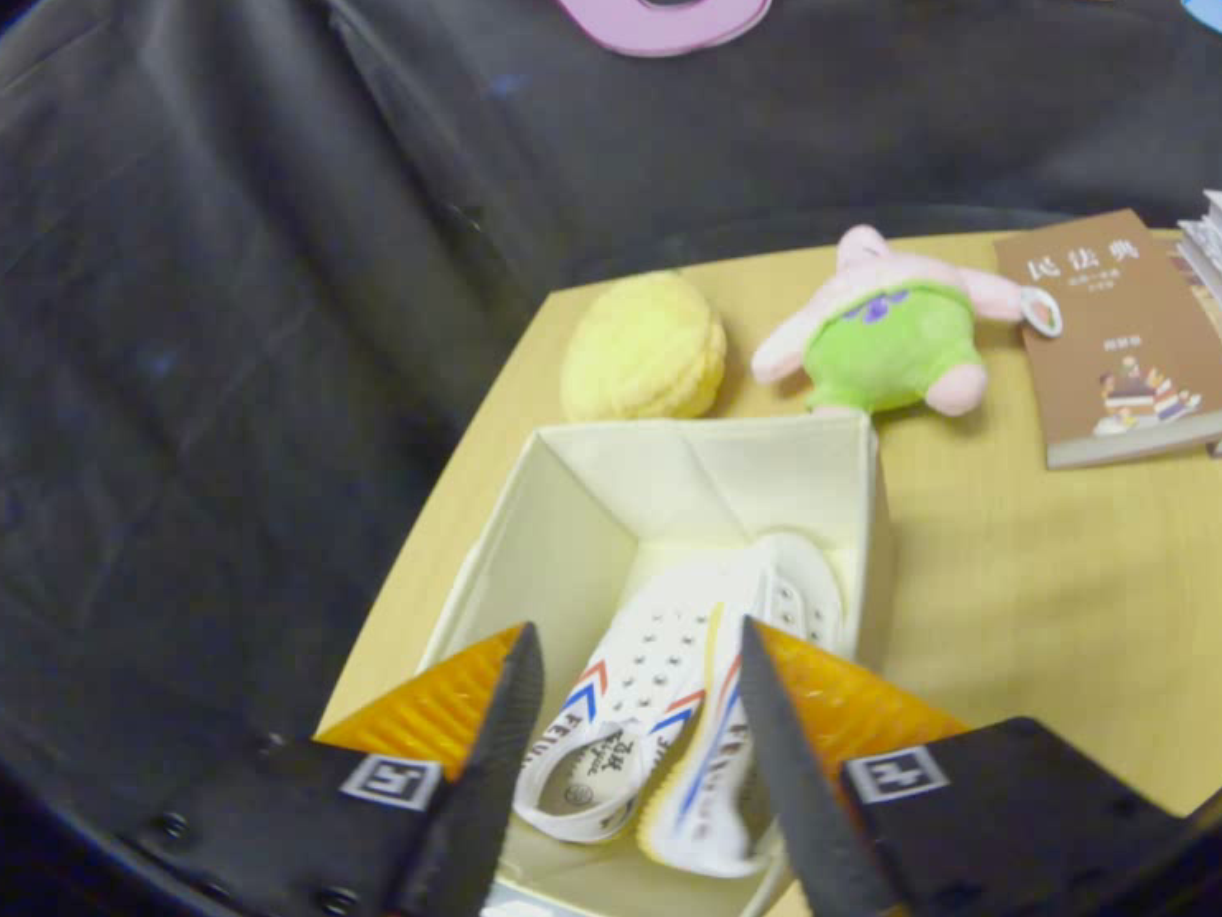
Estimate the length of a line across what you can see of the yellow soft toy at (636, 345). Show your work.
Actual size: about 15.3 cm
Edges: (567, 349), (724, 342)
Size in pixels = sqrt((724 - 567)^2 + (349 - 342)^2) = 157 px
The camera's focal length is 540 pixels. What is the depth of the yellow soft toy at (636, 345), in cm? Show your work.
Depth = focal length * actual size / size in pixels = 540 * 15.3 / 157 = 52.6 cm
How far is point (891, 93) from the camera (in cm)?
52.6
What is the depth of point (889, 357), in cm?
35.2
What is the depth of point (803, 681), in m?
0.11
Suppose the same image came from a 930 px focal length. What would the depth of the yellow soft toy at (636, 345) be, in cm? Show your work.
Depth = focal length * actual size / size in pixels = 930 * 15.3 / 157 = 90.6 cm
